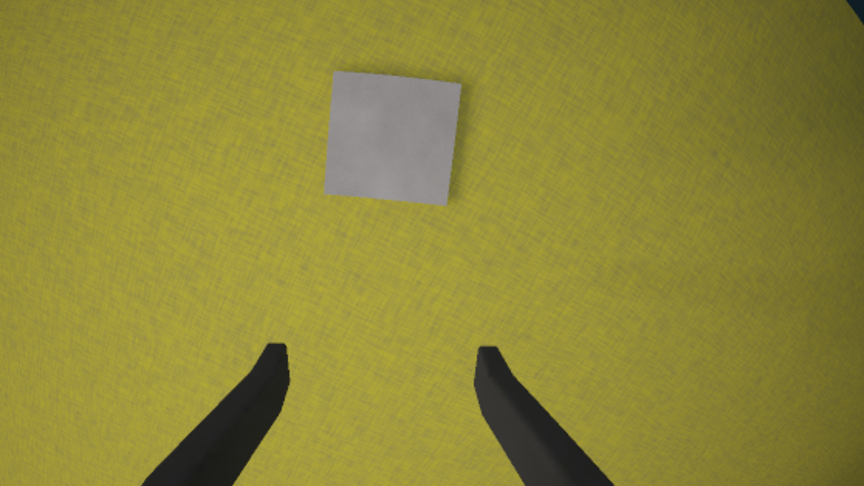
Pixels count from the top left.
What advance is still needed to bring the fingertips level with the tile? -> 4.7 in
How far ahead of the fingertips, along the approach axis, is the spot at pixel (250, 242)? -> 4.8 in
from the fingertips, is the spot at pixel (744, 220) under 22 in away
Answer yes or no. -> yes
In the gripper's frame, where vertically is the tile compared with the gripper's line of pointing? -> 2.8 in up
